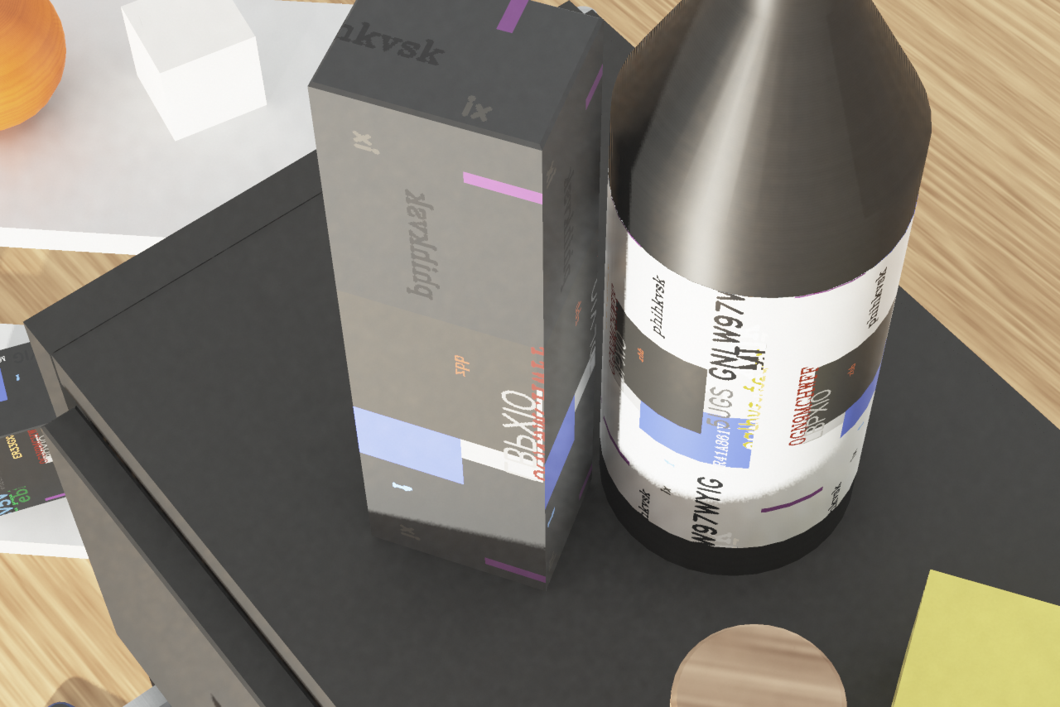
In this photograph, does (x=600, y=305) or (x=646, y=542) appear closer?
(x=646, y=542)

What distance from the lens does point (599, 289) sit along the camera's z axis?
2.020 ft

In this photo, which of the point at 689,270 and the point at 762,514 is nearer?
the point at 689,270

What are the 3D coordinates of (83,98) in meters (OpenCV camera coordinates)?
(-0.218, -0.124, 1.043)

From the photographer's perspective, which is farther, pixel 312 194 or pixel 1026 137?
pixel 1026 137

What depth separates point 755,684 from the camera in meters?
0.464

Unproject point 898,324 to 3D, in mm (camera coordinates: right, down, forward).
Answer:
(105, -8, 608)

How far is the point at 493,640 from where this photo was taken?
55.2 centimetres

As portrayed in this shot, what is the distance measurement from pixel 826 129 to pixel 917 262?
3.170 ft

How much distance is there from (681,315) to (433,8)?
0.301 feet

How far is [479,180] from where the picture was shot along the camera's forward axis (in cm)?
42.7

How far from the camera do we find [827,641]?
0.551 meters

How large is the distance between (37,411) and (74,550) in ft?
0.313

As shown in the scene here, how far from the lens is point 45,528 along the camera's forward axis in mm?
1257

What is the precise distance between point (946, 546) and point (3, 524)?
2.664ft

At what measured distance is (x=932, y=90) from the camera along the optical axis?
4.802 feet

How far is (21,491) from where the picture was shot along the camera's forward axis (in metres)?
1.249
